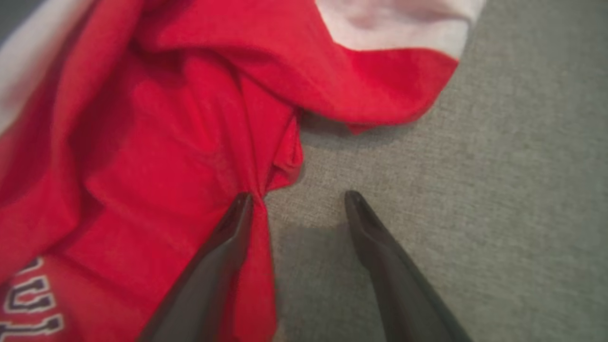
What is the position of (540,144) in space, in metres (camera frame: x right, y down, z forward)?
(0.099, -0.014, 0.093)

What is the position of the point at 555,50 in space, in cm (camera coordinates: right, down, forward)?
(12.3, -6.3, 10.6)

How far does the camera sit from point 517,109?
9.7 cm

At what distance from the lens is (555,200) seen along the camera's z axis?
8.7 centimetres

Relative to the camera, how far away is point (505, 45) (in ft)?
0.349

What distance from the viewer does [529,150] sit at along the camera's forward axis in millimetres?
92

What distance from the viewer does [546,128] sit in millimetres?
94

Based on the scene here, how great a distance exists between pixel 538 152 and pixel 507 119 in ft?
0.060

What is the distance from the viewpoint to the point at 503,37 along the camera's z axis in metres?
0.108

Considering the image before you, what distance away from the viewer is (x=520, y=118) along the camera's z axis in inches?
3.76

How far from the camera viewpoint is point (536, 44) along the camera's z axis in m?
0.107

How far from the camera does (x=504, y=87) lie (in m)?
0.100

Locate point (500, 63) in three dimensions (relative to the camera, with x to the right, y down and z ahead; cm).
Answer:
(9.1, -5.3, 10.3)

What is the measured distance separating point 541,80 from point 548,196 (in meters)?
0.054
